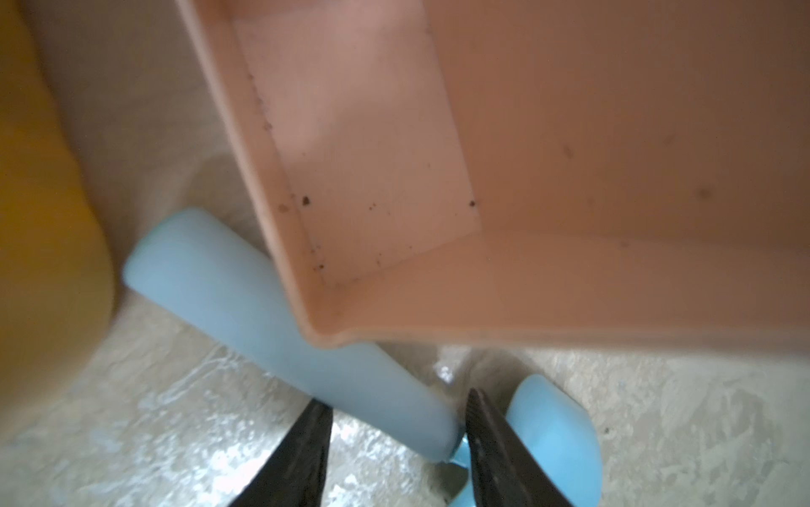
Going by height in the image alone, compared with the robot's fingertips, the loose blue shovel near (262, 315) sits higher.
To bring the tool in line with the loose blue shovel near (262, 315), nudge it left.
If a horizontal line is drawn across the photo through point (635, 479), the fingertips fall above it.
